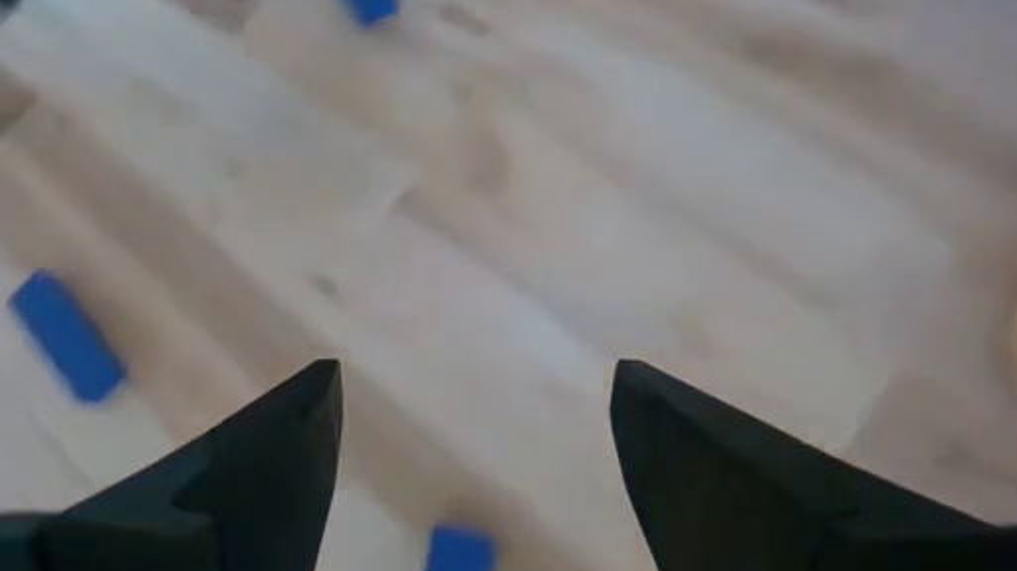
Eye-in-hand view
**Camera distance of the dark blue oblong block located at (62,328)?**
Depth: 12.8 inches.

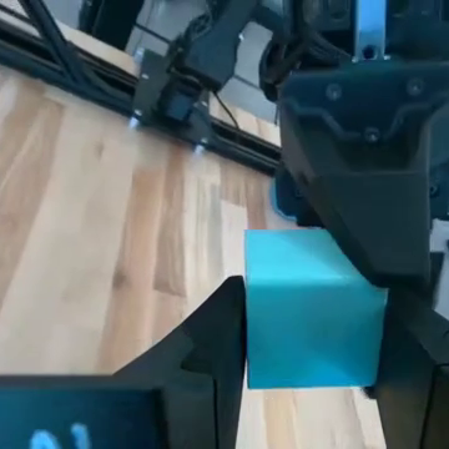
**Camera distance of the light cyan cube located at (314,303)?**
Depth: 3.6 inches.

